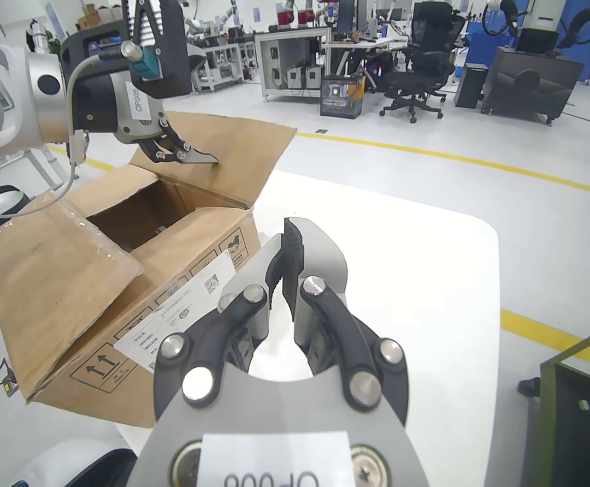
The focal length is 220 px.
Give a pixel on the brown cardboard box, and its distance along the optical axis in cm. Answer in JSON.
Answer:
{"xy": [84, 388], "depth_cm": 16.9}

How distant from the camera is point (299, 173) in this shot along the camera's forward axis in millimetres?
1838

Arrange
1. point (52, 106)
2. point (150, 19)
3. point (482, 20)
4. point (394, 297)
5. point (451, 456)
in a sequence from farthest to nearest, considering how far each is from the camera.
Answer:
point (482, 20) → point (394, 297) → point (451, 456) → point (52, 106) → point (150, 19)

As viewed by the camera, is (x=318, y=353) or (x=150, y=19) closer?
(x=318, y=353)

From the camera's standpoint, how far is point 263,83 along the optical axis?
3374 millimetres

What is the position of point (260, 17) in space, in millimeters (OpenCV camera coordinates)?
(-545, -5007, 4703)

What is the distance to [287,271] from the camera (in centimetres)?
11.6

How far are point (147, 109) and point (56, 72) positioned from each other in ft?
0.256

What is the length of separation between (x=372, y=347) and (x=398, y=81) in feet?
10.948

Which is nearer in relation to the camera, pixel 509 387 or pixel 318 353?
pixel 318 353

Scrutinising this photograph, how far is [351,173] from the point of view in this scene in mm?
1776

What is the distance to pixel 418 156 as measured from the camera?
1885 millimetres

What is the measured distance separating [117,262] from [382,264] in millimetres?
368

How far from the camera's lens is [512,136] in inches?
80.74

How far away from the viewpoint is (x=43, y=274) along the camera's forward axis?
20.9 centimetres

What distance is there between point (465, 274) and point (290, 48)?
3.971 m

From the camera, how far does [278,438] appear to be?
2.00 inches

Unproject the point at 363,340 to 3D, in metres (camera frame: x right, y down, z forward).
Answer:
(0.024, 0.032, 0.069)
